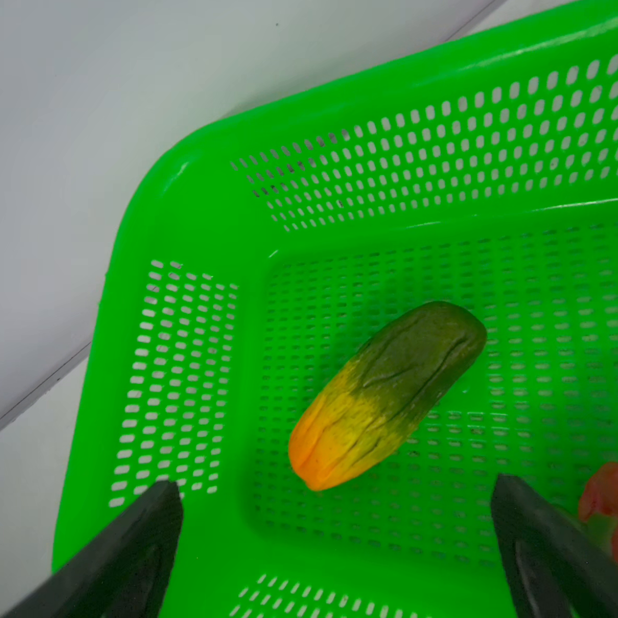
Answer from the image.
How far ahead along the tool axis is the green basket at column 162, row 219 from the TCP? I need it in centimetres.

14.8 centimetres ahead.

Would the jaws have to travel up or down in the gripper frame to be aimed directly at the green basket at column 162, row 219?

Shift up.

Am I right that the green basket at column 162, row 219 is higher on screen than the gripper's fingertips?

Yes.

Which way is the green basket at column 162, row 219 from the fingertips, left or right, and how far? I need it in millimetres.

Best guess: 100 millimetres left.

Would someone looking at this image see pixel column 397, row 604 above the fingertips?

No.

